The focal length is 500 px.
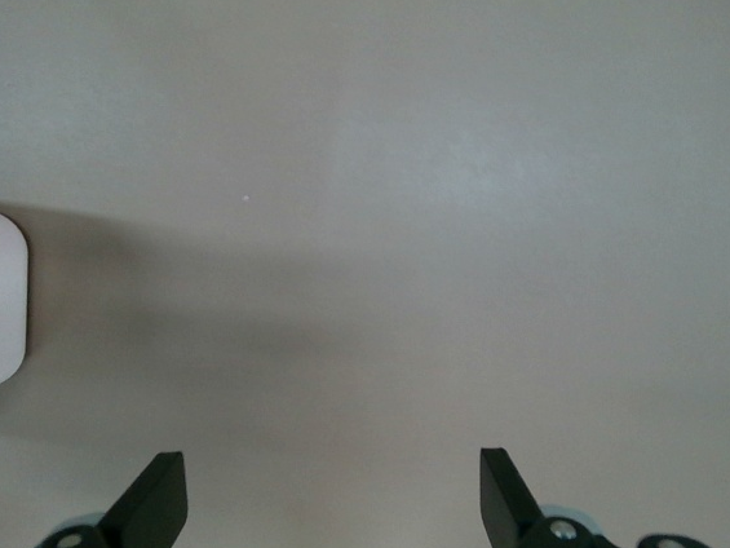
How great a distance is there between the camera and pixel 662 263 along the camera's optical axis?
0.542 meters

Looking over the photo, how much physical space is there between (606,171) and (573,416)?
0.277 meters

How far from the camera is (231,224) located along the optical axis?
549 mm

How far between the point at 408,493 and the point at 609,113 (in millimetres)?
479

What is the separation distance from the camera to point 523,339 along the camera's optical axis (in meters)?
0.558

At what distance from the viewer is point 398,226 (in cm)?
54.5

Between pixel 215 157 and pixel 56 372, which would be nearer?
pixel 215 157

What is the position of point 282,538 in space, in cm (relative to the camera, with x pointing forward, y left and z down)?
(59.9, 10.0, 32.0)

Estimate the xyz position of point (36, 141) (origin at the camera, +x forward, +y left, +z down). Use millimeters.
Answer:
(542, 358, -144)

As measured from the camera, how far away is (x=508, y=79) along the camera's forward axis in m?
0.521

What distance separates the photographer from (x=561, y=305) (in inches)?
21.71

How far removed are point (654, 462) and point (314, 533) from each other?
408mm

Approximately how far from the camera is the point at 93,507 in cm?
59.9

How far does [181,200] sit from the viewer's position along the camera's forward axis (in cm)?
54.7

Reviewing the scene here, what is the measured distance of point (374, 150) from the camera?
0.534 m

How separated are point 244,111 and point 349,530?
1.631 ft

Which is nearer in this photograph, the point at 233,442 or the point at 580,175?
the point at 580,175

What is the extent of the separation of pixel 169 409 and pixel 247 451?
4.06 inches

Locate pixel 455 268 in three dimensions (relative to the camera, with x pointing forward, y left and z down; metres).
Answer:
(0.549, -0.099, -0.006)

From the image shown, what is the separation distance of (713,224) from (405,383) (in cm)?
37.8

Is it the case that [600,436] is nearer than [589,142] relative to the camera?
No
